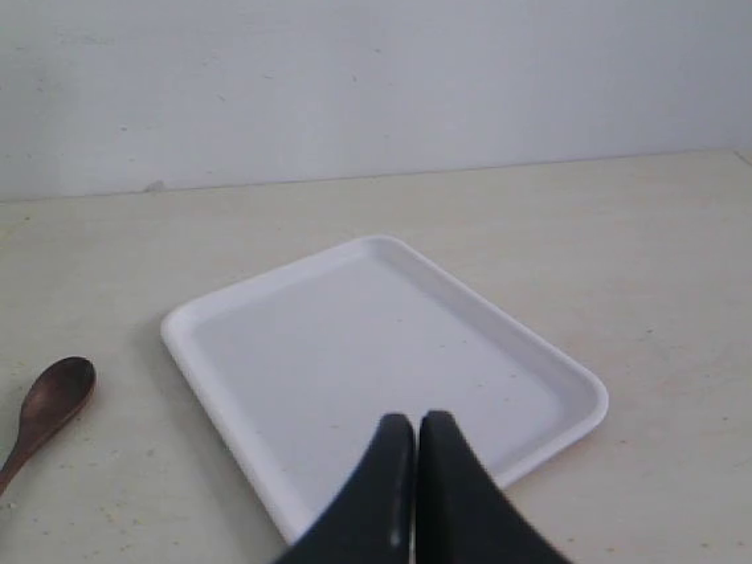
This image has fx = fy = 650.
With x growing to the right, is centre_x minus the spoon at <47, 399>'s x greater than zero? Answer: Yes.
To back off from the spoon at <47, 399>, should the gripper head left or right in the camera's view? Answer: Right.
